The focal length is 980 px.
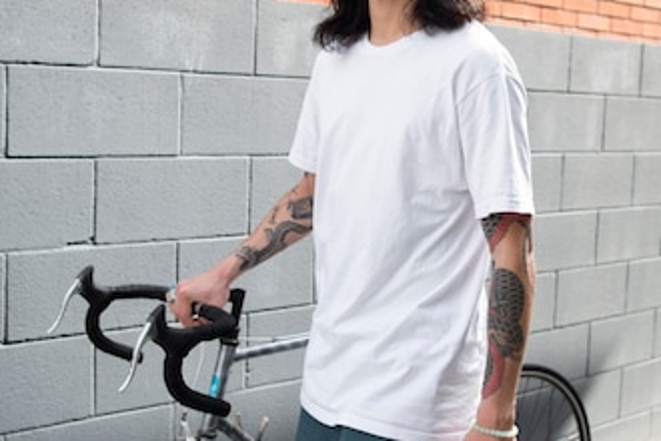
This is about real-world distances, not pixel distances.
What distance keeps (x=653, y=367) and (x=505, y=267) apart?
10.6ft

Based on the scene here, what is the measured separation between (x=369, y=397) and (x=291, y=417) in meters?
1.47

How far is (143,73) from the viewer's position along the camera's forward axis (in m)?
2.87

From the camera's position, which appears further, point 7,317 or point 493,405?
point 7,317

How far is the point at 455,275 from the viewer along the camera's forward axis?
1963 millimetres

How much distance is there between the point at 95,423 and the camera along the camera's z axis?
293 centimetres

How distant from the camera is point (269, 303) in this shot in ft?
10.7

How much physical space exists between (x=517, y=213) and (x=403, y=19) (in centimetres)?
48

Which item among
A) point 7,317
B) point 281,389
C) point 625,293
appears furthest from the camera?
point 625,293

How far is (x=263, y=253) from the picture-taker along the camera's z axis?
2.37 m

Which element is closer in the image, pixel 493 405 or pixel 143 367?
pixel 493 405

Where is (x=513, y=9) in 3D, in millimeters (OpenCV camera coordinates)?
(768, -885, 4030)

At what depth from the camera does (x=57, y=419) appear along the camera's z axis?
2.86m

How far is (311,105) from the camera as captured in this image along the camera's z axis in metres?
2.25

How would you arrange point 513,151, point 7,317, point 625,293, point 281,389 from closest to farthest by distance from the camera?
point 513,151 → point 7,317 → point 281,389 → point 625,293

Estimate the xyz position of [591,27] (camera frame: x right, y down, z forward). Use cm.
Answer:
(120, -89, 440)

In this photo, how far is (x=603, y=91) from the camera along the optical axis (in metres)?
4.29

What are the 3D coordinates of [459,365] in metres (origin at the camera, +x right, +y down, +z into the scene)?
(0.26, 0.29, 1.98)

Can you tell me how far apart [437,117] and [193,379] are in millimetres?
1535

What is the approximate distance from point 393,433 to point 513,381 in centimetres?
26

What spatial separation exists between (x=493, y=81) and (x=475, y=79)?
3 centimetres

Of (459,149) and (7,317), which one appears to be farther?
(7,317)

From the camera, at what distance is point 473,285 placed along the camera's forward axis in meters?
2.00
